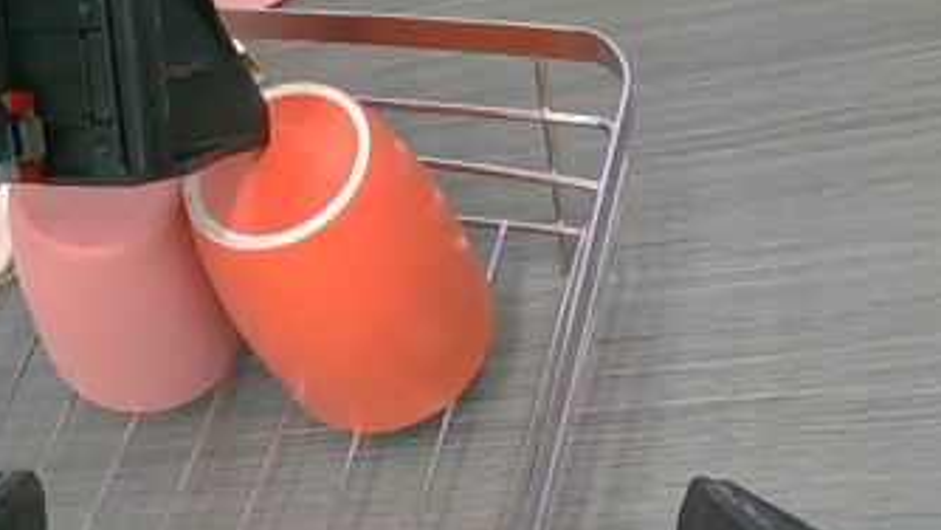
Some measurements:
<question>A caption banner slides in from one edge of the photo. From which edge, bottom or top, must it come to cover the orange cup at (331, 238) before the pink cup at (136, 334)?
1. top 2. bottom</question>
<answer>1. top</answer>
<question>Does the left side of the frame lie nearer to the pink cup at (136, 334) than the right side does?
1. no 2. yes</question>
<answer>2. yes</answer>
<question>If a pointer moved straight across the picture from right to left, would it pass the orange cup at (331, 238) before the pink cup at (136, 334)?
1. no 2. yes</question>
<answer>2. yes</answer>
